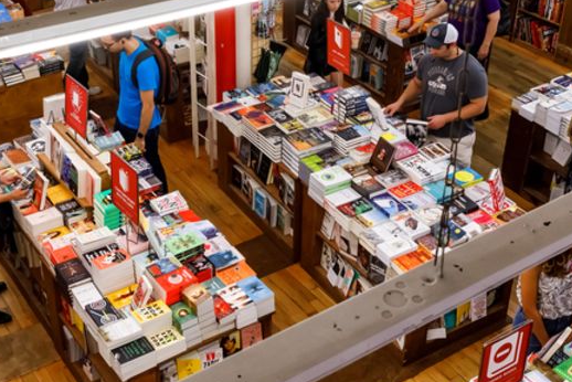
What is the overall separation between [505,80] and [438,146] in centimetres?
322

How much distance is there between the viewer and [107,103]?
8.79 metres

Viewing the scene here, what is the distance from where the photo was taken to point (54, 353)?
19.7 feet

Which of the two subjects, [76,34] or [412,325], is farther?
[76,34]

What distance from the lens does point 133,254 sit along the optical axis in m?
5.41

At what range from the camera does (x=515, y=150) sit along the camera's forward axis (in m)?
7.52

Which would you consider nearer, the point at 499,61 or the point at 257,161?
the point at 257,161

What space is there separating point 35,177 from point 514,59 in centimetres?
607

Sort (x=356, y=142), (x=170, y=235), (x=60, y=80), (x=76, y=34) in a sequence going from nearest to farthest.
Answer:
(x=76, y=34) < (x=170, y=235) < (x=356, y=142) < (x=60, y=80)

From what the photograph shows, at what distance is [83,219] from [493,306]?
2.87 m

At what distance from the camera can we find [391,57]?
861 centimetres

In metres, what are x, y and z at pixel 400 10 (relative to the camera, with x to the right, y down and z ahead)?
(1.10, -1.75, 8.37)

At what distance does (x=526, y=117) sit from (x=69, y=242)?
153 inches

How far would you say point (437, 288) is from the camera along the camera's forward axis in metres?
2.53

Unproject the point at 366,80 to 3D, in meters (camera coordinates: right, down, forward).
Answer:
(0.84, -1.17, 9.11)

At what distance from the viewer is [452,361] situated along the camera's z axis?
5975 mm

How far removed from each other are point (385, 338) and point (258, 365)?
391 mm

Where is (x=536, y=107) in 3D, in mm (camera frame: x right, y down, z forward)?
(2030, -682, 7101)

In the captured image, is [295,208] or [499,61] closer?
[295,208]

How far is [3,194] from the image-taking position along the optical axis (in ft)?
18.9

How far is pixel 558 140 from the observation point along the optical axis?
716cm

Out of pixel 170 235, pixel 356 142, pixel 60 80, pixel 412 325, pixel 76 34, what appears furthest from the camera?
pixel 60 80

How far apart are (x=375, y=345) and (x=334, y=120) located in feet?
14.6
